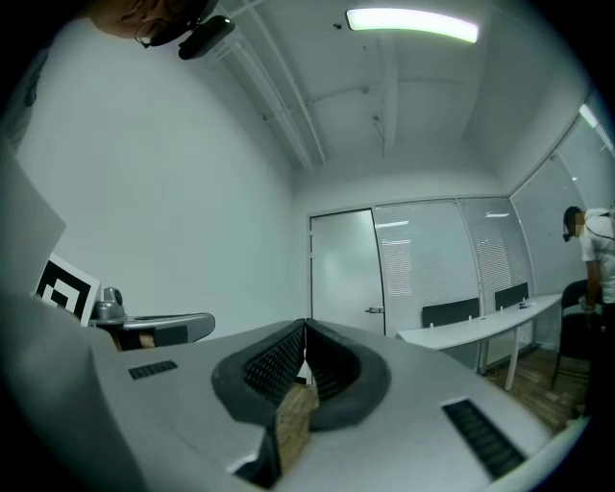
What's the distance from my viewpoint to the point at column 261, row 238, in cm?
It's roughly 148.9 cm from the lens.
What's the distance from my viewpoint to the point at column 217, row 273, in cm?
It's roughly 93.6 cm from the lens.
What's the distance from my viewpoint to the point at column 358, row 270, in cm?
It's roughly 176.7 cm from the lens.
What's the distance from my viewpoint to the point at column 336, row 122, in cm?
It's roughly 182.9 cm from the lens.
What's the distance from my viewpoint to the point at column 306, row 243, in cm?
It's roughly 209.7 cm from the lens.
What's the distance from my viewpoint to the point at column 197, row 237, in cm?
It's roughly 80.9 cm from the lens.
